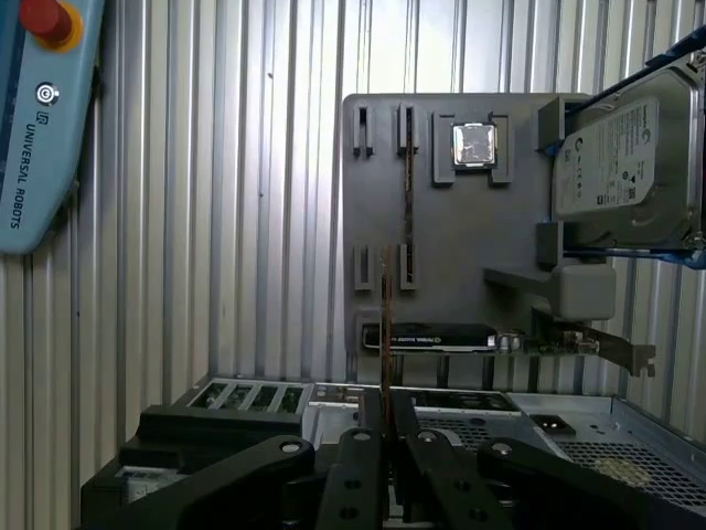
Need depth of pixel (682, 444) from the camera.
About 288mm.
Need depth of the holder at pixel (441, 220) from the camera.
About 354mm.
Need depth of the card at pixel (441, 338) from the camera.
About 291mm.
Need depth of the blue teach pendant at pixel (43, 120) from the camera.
About 317mm.
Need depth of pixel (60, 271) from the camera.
About 363mm.
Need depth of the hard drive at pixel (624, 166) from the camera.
About 259mm.
